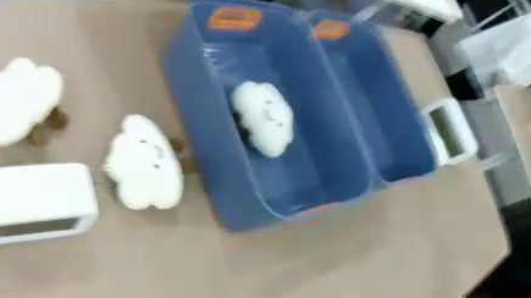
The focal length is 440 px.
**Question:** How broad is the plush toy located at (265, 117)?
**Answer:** About 0.065 m

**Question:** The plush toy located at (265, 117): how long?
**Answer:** About 0.098 m

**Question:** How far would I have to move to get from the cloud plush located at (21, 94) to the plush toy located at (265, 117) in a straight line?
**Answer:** About 0.282 m

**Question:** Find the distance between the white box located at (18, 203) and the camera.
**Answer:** About 0.325 m

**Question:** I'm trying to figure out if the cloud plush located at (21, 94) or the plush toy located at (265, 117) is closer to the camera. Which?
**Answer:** The cloud plush

